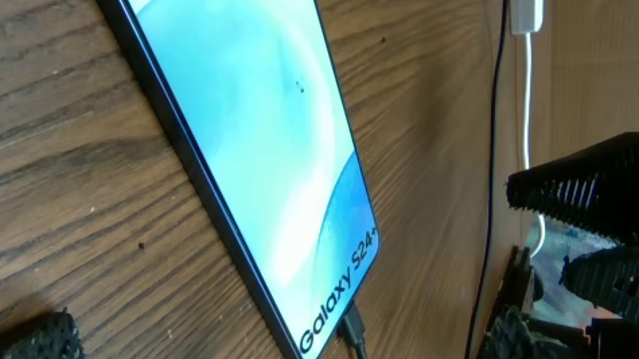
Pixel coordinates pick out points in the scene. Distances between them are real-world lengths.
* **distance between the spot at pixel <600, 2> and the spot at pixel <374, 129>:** 763 mm
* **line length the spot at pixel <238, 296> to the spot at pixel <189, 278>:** 24 mm
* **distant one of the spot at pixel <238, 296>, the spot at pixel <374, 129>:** the spot at pixel <374, 129>
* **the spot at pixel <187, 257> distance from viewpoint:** 122 mm
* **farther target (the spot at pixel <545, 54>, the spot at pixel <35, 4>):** the spot at pixel <545, 54>
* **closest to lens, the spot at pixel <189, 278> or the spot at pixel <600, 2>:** the spot at pixel <189, 278>
